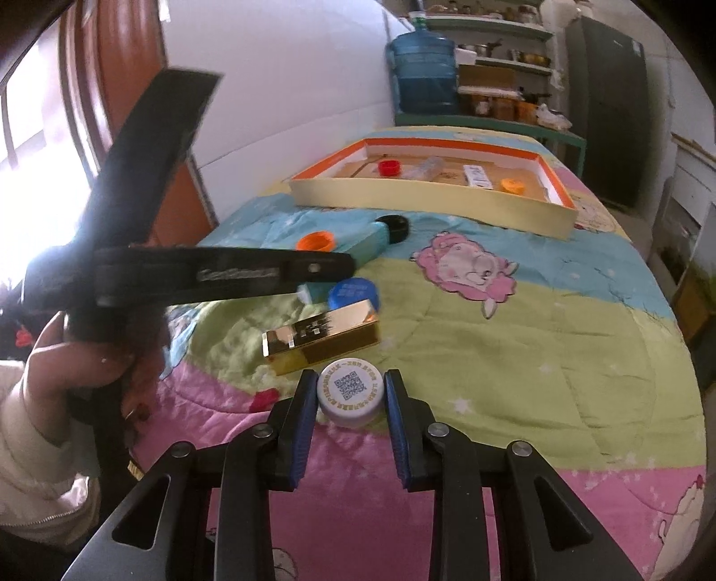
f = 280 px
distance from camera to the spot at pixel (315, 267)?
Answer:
Approx. 14.3 centimetres
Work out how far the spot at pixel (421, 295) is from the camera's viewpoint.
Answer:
Approx. 17.1 centimetres
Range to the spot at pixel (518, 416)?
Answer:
Approx. 10.4 centimetres
